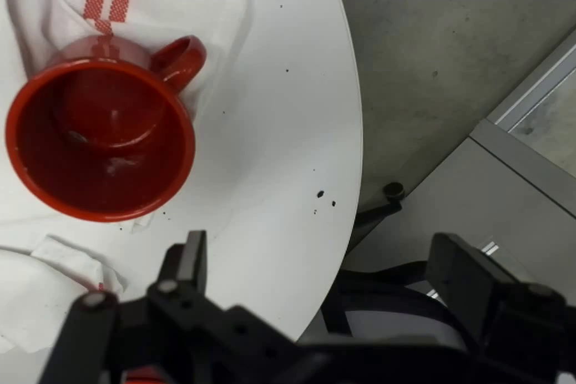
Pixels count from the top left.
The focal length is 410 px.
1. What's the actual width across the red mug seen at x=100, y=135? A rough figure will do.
4 inches
